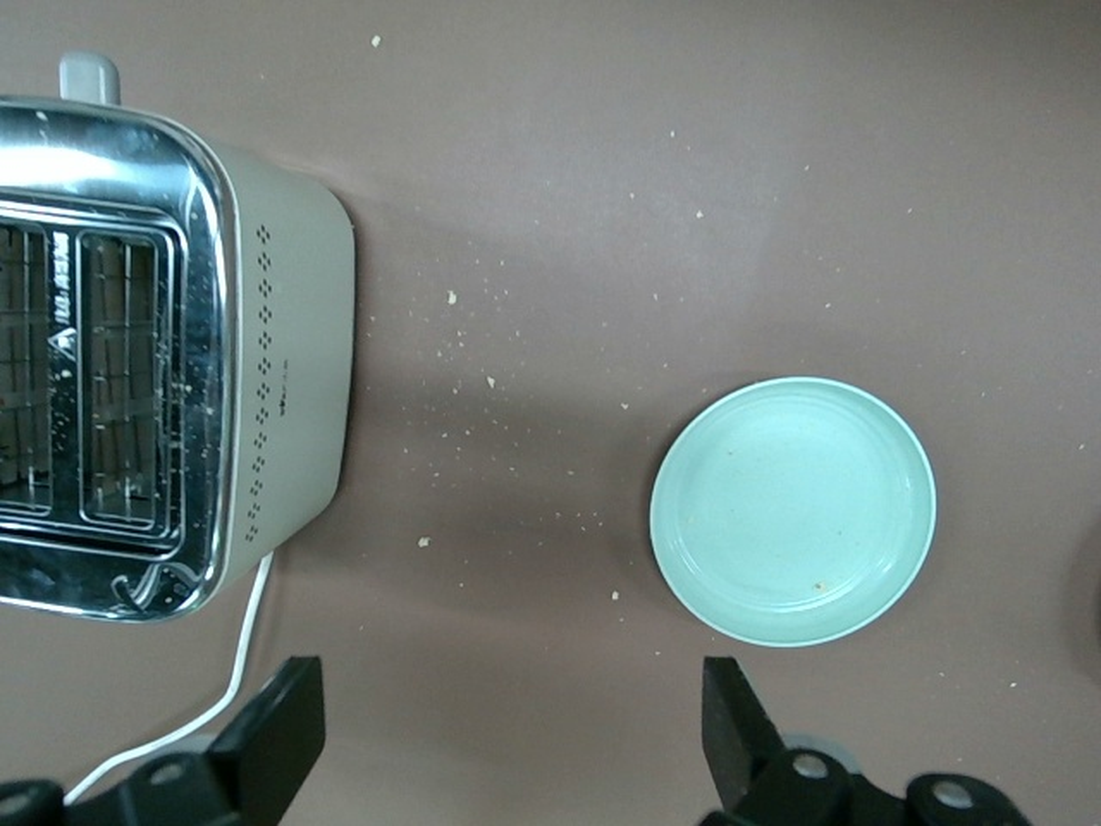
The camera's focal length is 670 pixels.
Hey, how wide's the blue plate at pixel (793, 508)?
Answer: Approximately 7.9 in.
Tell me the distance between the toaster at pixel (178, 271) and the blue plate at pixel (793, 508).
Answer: Approximately 16.2 in.
